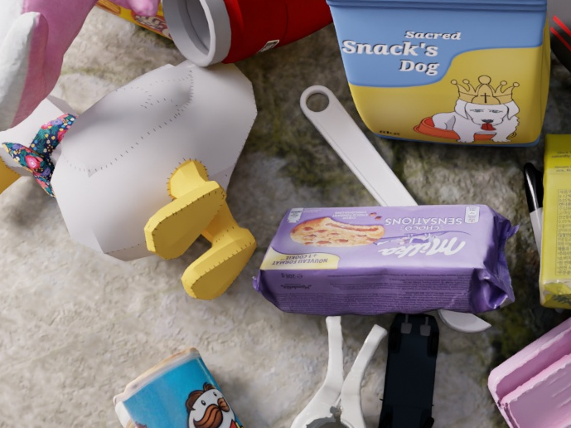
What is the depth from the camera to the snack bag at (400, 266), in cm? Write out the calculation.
Opposite edges: (253, 281), (510, 277)
Real size across the view ~ 20.8 cm
Size in the image = sqrt((510 - 253)**2 + (281 - 277)**2) = 257 px
Focal length ~ 760 px
Distance = focal length * real size / size in the image = 760 * 20.8 / 257 = 61.5 cm
